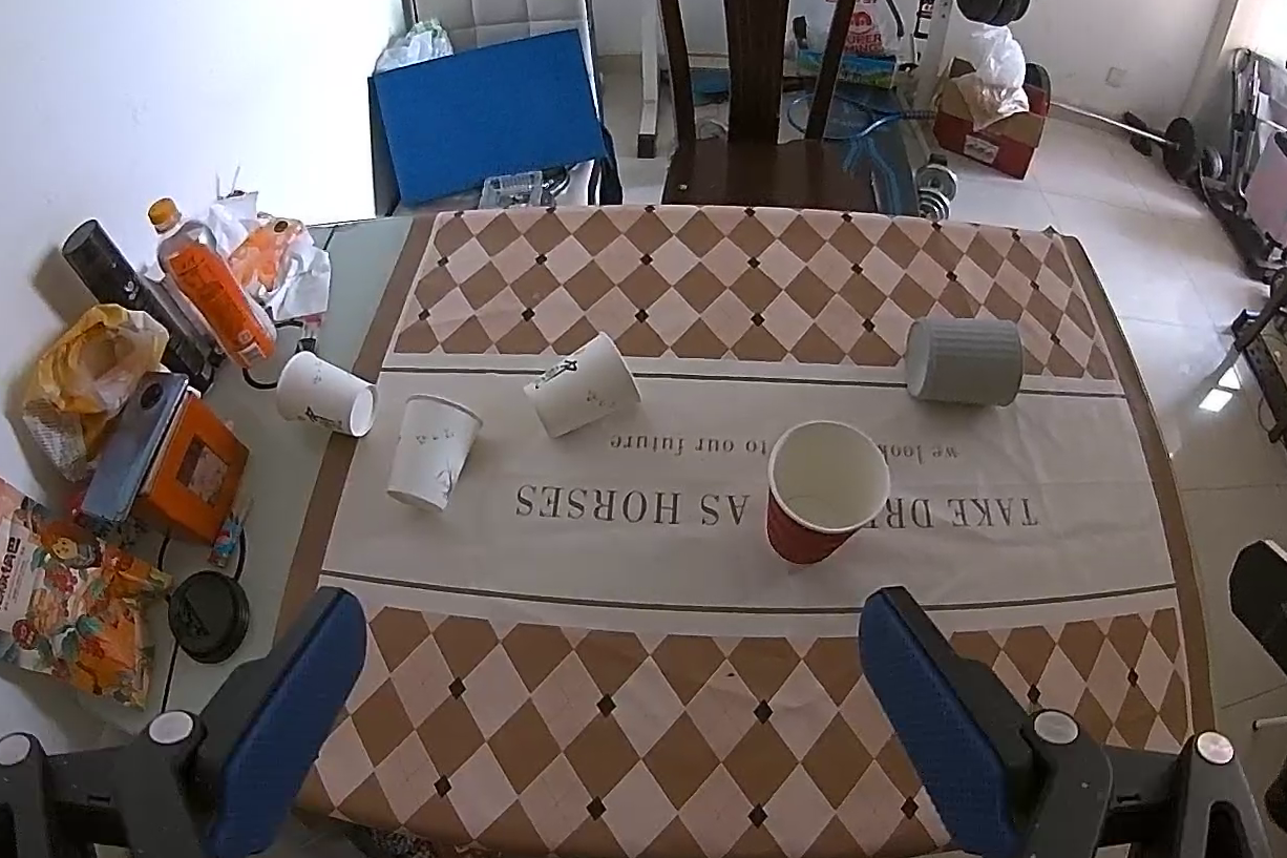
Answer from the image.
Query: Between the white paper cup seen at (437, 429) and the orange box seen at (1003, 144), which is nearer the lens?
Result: white paper cup
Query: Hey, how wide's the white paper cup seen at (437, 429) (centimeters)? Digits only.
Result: 6.1
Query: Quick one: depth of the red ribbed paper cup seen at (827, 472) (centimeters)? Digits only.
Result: 48.2
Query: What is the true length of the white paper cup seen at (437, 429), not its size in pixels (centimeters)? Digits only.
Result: 9.6
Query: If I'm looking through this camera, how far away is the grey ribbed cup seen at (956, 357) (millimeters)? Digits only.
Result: 532
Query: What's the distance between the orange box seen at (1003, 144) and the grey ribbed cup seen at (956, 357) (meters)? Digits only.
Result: 1.912
